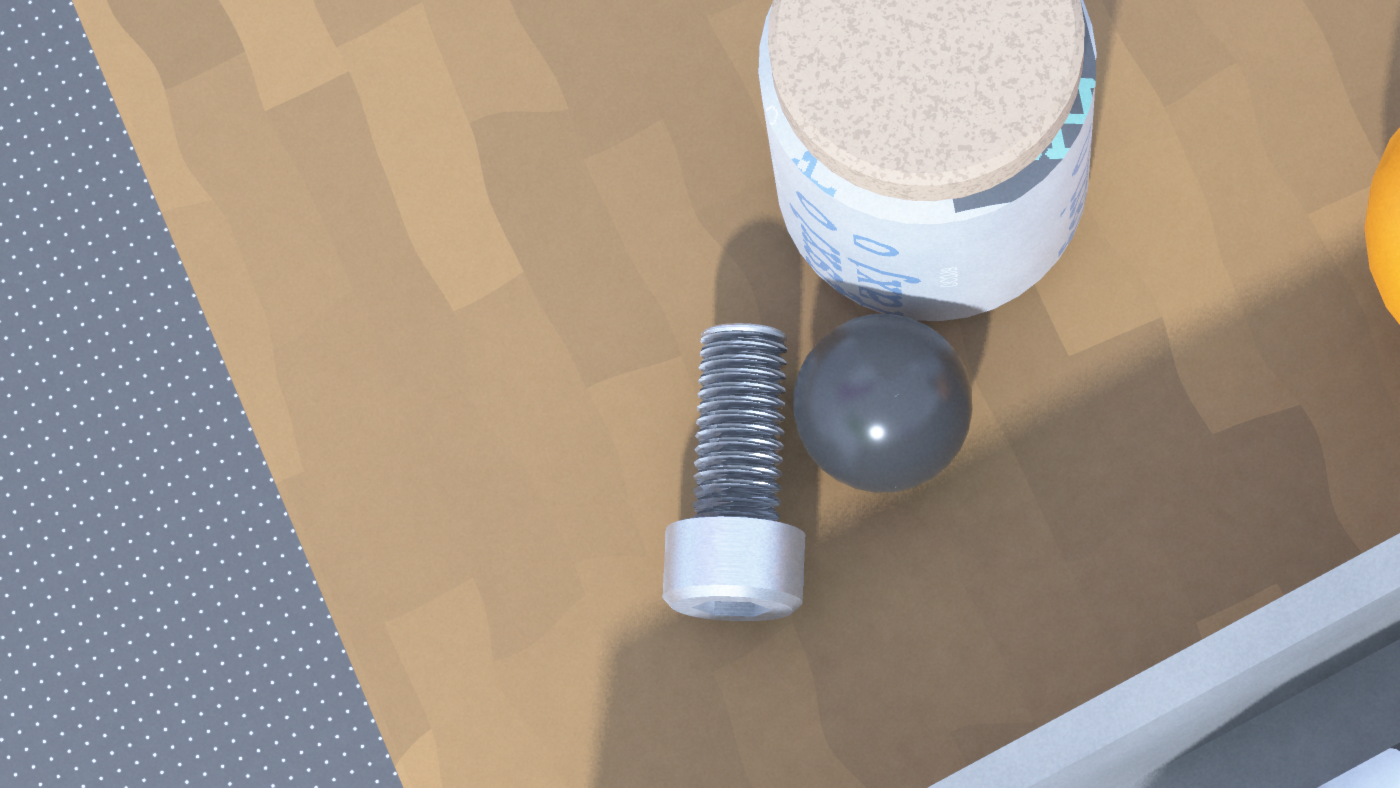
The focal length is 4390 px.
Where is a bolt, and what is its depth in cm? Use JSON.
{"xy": [737, 488], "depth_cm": 96.8}
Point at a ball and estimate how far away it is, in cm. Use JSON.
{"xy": [883, 403], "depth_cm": 95.4}
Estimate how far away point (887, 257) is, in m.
0.948
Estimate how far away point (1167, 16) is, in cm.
101.4
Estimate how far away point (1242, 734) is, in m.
0.968
